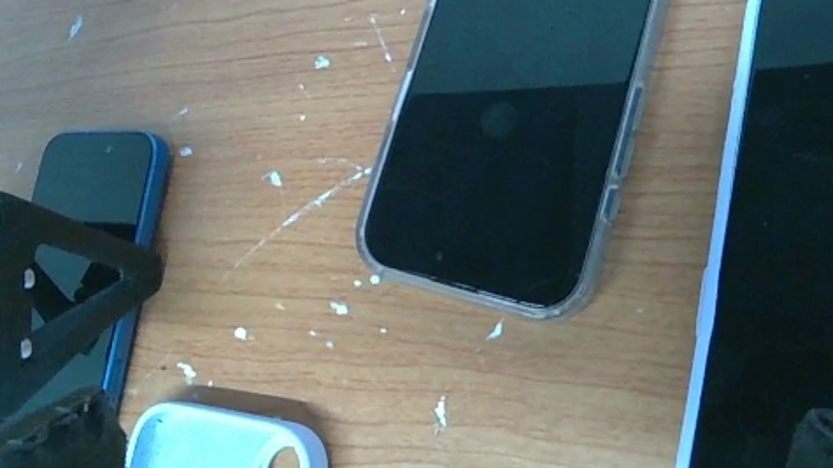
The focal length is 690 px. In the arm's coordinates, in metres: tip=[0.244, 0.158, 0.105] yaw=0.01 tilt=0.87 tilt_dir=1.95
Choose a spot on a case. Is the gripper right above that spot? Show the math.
Case: at (637, 88)
Going straight down, the gripper lands at: (611, 421)
Offset right in the image: about 0.017 m
Offset up in the image: about 0.089 m
Image right, in the arm's axes = (cos(yaw), sin(yaw)) = (cos(0.01), sin(0.01)) = (1.000, 0.010)
Image up, in the arm's axes = (-sin(yaw), cos(yaw)) = (-0.010, 1.000)
Move = offset right * image right + offset up * image up = 0.017 * (1.000, 0.010) + 0.089 * (-0.010, 1.000) = (0.016, 0.089) m
Target = tip + move = (0.244, 0.158) + (0.016, 0.089) = (0.260, 0.247) m
Length of the move = sqrt(0.016^2 + 0.089^2) = 0.090 m
Lined up (within 0.02 m)? 0.090 >= 0.02, so no
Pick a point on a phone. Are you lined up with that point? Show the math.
Phone: at (493, 193)
Going straight down, the gripper lands at: (611, 421)
Offset right in the image: about -0.026 m
Offset up in the image: about 0.063 m
Image right, in the arm's axes = (cos(yaw), sin(yaw)) = (cos(0.01), sin(0.01)) = (1.000, 0.010)
Image up, in the arm's axes = (-sin(yaw), cos(yaw)) = (-0.010, 1.000)
Move = offset right * image right + offset up * image up = -0.026 * (1.000, 0.010) + 0.063 * (-0.010, 1.000) = (-0.027, 0.063) m
Target = tip + move = (0.244, 0.158) + (-0.027, 0.063) = (0.217, 0.221) m
Length of the move = sqrt((-0.027)^2 + 0.063^2) = 0.069 m
Lined up (within 0.02 m)? 0.069 >= 0.02, so no
